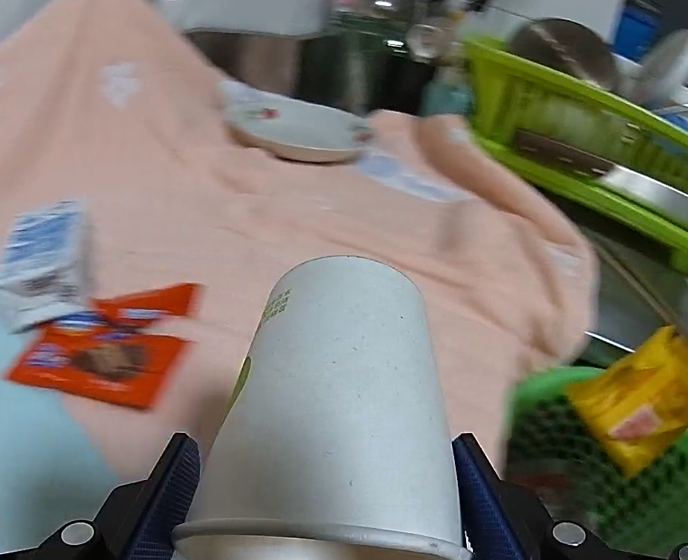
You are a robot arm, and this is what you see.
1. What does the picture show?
A gripper is around an upside-down white paper cup above a peach cloth, with wrappers, a dish and green baskets nearby.
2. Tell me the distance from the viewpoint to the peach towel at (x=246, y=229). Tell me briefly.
0.380 metres or so.
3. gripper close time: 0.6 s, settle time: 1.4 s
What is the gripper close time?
The gripper close time is 0.6 s.
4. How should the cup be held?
Gently, without crushing it.
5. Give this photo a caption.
A cluttered surface with a cup, wrappers and baskets.
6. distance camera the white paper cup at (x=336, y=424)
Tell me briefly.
Close to 0.094 metres.
